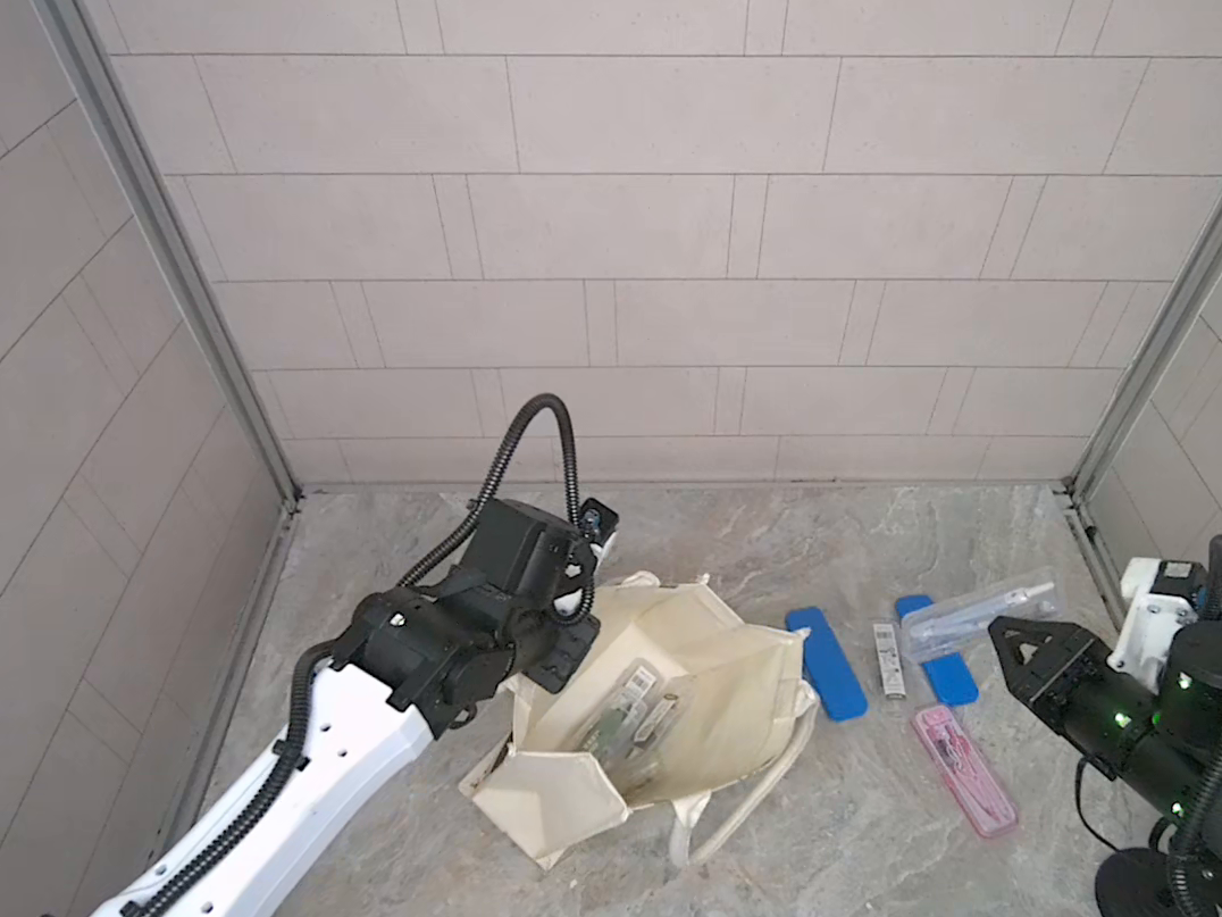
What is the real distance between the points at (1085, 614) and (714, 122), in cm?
74.2
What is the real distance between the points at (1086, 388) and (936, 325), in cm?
23.8
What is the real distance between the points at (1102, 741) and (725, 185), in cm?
68.6
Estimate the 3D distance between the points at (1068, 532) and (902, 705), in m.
0.413
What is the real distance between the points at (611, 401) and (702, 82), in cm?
41.5
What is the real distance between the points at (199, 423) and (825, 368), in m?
0.798
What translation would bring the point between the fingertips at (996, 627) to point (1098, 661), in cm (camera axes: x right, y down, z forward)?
2.1, 1.2, -10.6
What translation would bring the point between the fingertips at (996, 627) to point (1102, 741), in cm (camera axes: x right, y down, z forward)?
2.3, 6.3, -10.9
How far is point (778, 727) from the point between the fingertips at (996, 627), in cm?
22.2
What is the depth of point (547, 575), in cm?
55.3
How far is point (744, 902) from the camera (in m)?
0.845
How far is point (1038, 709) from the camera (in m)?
0.538
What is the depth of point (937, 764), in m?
0.931
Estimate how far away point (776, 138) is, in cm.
88.2
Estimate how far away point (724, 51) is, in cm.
82.1
